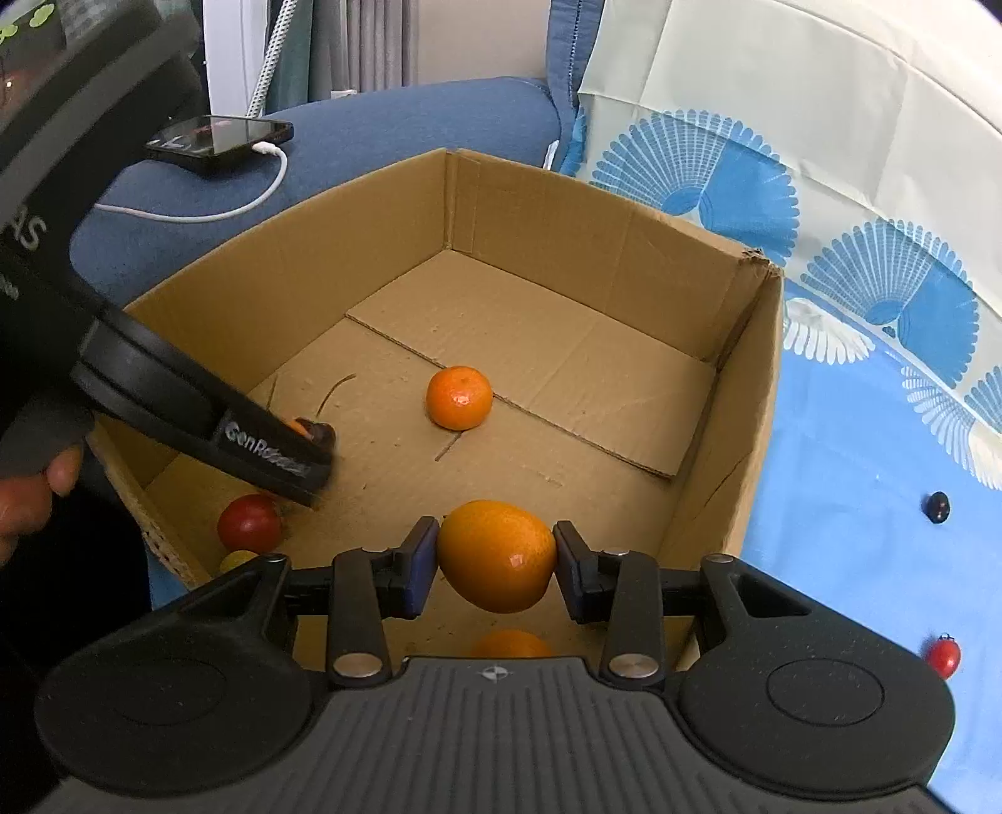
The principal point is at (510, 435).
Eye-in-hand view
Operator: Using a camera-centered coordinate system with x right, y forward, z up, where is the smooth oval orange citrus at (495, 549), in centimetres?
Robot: (0.0, 11.8, -3.3)
